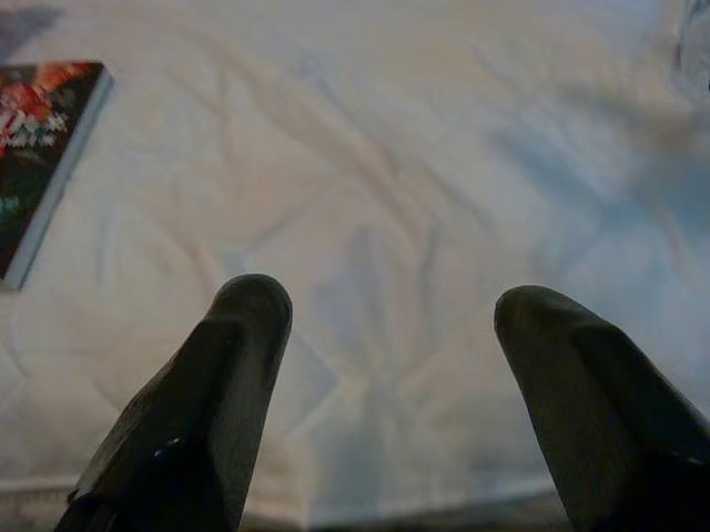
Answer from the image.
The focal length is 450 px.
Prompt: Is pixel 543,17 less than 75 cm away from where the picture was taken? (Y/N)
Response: Y

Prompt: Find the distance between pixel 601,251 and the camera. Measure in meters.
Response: Looks like 0.257 m.

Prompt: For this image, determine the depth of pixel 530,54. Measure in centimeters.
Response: I'd estimate 34.3 cm.

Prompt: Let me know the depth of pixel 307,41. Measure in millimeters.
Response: Roughly 375 mm.

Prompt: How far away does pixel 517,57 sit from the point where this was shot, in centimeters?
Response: Depth: 34.3 cm.

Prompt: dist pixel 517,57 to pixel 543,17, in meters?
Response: My estimate is 0.060 m.

